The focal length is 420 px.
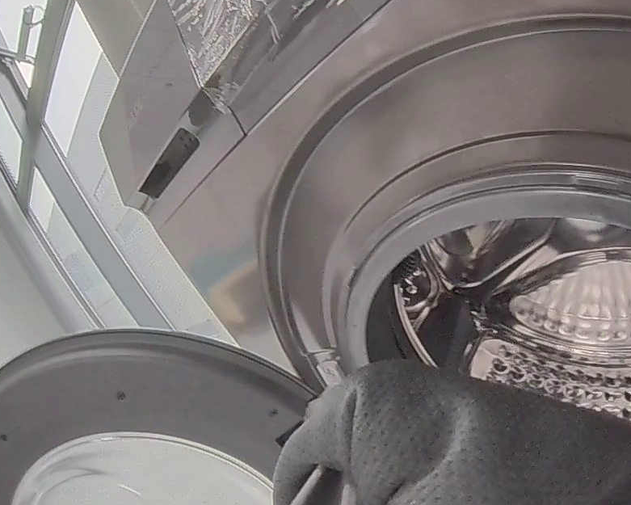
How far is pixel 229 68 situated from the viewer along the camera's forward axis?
230 mm

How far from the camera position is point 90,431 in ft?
1.076

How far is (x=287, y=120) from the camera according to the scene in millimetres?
234

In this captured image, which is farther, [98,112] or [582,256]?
[98,112]

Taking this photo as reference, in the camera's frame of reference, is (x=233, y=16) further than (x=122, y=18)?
No

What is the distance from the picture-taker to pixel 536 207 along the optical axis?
175mm

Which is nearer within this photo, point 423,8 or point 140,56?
point 423,8

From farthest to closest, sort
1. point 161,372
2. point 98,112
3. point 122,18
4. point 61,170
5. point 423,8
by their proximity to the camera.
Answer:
1. point 61,170
2. point 98,112
3. point 122,18
4. point 161,372
5. point 423,8

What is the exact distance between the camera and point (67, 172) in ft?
8.173

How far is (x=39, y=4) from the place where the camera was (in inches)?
66.24

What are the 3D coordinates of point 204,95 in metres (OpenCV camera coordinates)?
(-0.072, -0.098, 0.253)

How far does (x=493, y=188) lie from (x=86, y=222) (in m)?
2.839

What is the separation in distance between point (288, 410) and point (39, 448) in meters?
0.227

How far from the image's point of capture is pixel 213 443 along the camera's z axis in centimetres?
34.0

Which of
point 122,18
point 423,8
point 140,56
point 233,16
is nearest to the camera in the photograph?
point 423,8

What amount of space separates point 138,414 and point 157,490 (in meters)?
0.067

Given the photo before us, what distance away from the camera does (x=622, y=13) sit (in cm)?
11.2

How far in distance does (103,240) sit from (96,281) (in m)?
0.554

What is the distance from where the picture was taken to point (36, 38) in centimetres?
185.9

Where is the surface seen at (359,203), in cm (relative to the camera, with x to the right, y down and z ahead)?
(2.6, -3.0, 24.9)

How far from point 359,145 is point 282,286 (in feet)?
0.510

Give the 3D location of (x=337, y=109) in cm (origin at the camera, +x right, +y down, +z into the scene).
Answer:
(1.1, -7.5, 21.3)

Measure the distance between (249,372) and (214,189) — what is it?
15.3cm
